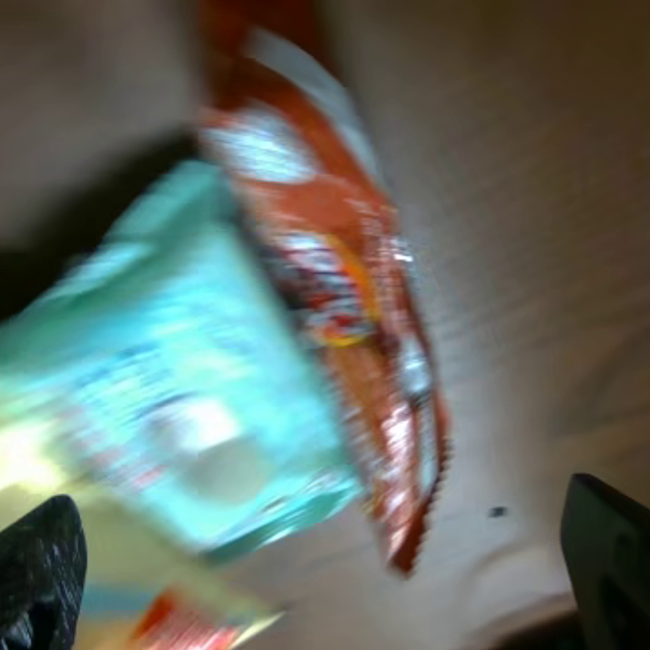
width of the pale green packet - 65 millimeters
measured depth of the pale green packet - 137 millimeters
